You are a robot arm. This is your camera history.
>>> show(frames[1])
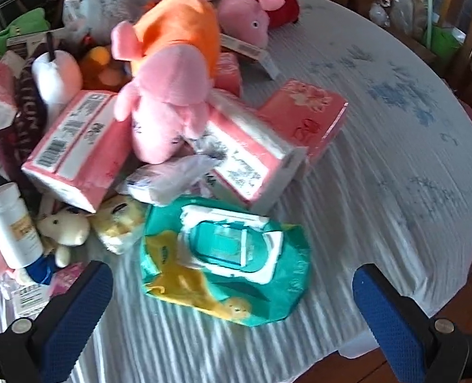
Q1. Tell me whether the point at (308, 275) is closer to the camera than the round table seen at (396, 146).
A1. Yes

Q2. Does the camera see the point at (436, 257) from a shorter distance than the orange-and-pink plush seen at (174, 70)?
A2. No

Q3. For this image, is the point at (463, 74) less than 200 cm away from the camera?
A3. Yes

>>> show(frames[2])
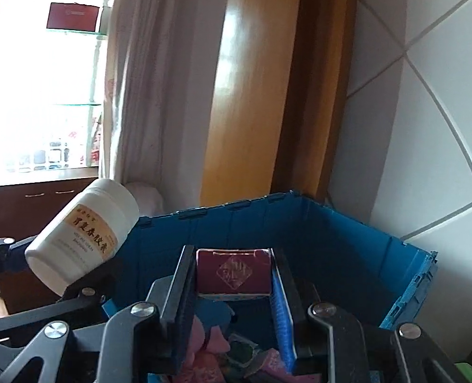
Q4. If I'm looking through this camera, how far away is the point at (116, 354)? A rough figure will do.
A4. The z-distance from the camera to the point at (116, 354) is 6 cm.

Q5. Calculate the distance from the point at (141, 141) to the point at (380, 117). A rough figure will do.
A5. distance from the point at (141, 141) to the point at (380, 117) is roughly 118 cm

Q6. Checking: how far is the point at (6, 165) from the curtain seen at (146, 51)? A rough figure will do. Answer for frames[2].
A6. The real-world distance between the point at (6, 165) and the curtain seen at (146, 51) is approximately 97 cm.

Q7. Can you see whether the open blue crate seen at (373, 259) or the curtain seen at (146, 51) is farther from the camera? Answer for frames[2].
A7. Of the open blue crate seen at (373, 259) and the curtain seen at (146, 51), the camera is farther from the curtain.

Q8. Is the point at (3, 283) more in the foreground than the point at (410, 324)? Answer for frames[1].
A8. No

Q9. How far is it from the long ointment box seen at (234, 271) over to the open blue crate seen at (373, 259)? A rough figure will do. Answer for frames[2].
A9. The long ointment box seen at (234, 271) and the open blue crate seen at (373, 259) sit about 61 cm from each other.

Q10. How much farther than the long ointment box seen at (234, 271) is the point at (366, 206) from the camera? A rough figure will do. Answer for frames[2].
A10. The depth offset of the point at (366, 206) relative to the long ointment box seen at (234, 271) is 64 cm.

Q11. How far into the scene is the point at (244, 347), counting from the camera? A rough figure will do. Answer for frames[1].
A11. Looking through the camera, the point at (244, 347) is about 24 cm away.

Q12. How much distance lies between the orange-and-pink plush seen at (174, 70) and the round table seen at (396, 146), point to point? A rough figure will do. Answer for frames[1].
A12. The actual distance between the orange-and-pink plush seen at (174, 70) and the round table seen at (396, 146) is close to 32 cm.

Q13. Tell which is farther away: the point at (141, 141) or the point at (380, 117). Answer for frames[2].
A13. Of the point at (141, 141) and the point at (380, 117), the one with the larger depth is the point at (141, 141).

